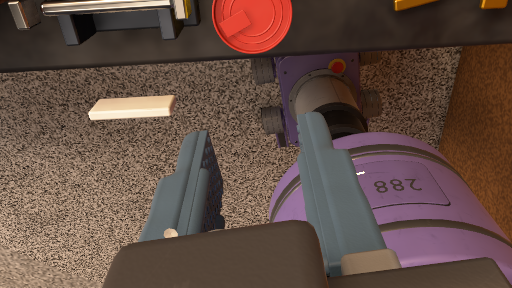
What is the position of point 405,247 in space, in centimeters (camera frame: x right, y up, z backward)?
(15.7, -10.9, -39.3)

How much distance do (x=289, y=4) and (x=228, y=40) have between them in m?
0.061

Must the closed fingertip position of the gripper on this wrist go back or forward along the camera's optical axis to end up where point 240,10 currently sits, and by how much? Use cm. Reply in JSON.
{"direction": "forward", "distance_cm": 15.7}

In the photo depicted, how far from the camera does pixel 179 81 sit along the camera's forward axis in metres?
1.480

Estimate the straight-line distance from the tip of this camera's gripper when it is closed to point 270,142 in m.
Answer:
1.474

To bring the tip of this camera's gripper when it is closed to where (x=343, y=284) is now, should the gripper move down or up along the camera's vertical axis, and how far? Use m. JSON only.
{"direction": "down", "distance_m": 0.024}

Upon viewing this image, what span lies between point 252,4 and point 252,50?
39 mm

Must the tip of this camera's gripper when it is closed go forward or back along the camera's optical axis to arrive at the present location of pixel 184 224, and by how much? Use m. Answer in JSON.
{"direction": "back", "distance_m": 0.051}

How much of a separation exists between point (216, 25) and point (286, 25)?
0.197ft

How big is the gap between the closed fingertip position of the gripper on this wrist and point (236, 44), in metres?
0.196

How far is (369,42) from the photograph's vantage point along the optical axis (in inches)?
17.80

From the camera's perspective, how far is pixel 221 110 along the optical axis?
1548 millimetres

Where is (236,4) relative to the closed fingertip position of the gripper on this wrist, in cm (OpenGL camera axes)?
(-1.7, 11.9, -15.5)

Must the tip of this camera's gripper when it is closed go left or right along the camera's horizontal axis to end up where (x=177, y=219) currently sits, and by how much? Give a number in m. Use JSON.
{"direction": "left", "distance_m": 0.024}

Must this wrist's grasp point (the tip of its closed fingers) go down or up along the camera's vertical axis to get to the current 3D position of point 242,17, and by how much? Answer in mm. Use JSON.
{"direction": "up", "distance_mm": 110}

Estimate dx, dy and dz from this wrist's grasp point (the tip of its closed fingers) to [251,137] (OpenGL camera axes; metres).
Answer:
(-0.020, 0.031, -1.459)

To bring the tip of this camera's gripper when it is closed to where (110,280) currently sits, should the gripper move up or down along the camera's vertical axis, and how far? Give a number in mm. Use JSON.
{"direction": "down", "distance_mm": 17}

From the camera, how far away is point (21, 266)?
2.046m

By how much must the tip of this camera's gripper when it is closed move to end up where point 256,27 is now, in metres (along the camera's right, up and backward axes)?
(0.000, 0.103, -0.165)

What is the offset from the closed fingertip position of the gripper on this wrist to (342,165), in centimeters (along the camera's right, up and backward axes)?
(2.6, -0.4, 4.4)
